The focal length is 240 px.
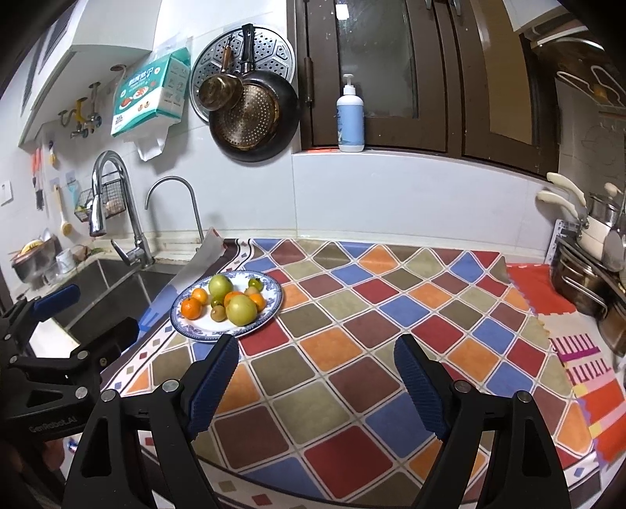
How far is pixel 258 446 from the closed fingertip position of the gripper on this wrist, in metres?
0.18

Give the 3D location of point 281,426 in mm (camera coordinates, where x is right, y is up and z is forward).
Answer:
(-39, -176, 227)

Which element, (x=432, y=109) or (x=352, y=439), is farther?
(x=432, y=109)

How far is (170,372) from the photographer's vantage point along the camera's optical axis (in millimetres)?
286

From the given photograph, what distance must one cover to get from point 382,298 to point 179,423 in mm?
415

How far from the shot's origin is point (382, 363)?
302 millimetres

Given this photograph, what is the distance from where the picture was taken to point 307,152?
20.43 inches

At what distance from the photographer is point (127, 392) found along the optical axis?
0.773 feet

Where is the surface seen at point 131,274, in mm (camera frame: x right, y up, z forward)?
(-586, -17, 602)

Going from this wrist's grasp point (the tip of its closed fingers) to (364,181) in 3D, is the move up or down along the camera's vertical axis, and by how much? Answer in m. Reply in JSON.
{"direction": "up", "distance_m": 0.232}

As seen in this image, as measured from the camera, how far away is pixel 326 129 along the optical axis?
52.1 cm

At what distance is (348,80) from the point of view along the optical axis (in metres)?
0.41

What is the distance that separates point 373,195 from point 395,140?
158mm

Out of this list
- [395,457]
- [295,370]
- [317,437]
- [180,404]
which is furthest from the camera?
[295,370]

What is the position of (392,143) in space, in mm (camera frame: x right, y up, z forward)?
(184, 303, 506)

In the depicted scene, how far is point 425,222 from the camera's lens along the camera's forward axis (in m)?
0.52

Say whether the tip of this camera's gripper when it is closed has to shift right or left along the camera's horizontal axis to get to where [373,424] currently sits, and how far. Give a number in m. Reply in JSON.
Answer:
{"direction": "right", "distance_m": 0.062}

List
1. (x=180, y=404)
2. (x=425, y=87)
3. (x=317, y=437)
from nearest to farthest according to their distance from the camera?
1. (x=180, y=404)
2. (x=317, y=437)
3. (x=425, y=87)

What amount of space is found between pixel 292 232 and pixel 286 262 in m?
0.08

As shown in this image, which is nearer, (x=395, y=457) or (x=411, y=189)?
(x=395, y=457)

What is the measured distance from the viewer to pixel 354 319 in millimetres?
387

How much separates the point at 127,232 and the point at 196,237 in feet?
1.35

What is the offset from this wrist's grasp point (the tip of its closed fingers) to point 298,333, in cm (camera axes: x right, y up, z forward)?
(-2.8, -6.3, 23.3)

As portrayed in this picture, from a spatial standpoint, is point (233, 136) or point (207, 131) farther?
point (207, 131)

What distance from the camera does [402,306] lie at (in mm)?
407

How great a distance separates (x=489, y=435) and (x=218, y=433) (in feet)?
1.04

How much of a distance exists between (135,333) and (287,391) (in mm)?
207
